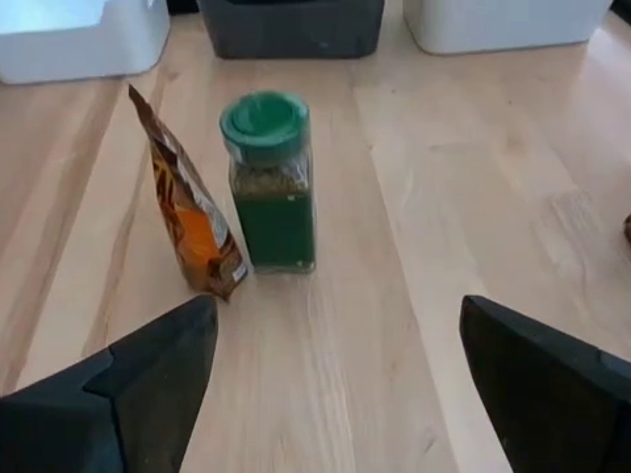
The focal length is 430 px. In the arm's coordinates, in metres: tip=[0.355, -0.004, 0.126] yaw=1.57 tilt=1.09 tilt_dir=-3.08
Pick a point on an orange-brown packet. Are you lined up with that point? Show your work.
Orange-brown packet: at (189, 209)
Spot straight below the gripper: (354, 456)
Error right in the image: about -0.069 m
Error up in the image: about 0.090 m
Image right, in the arm's axes = (cos(yaw), sin(yaw)) = (cos(1.57), sin(1.57)) = (0.001, 1.000)
Image up, in the arm's axes = (-sin(yaw), cos(yaw)) = (-1.000, 0.001)
Move = error right * image right + error up * image up = -0.069 * (0.001, 1.000) + 0.090 * (-1.000, 0.001) = (-0.090, -0.069) m
Target = tip + move = (0.355, -0.004) + (-0.090, -0.069) = (0.265, -0.073) m
Distance to move = sqrt((-0.090)^2 + (-0.069)^2) = 0.113 m
Lined up (within 0.02 m)? 0.113 >= 0.02, so no
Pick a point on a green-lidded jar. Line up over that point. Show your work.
Green-lidded jar: at (268, 184)
Spot straight below the gripper: (354, 456)
Error right in the image: about -0.032 m
Error up in the image: about 0.107 m
Image right, in the arm's axes = (cos(yaw), sin(yaw)) = (cos(1.57), sin(1.57)) = (0.001, 1.000)
Image up, in the arm's axes = (-sin(yaw), cos(yaw)) = (-1.000, 0.001)
Move = error right * image right + error up * image up = -0.032 * (0.001, 1.000) + 0.107 * (-1.000, 0.001) = (-0.107, -0.032) m
Target = tip + move = (0.355, -0.004) + (-0.107, -0.032) = (0.248, -0.036) m
Distance to move = sqrt((-0.107)^2 + (-0.032)^2) = 0.112 m
Already lined up (within 0.02 m)? 0.112 >= 0.02, so no
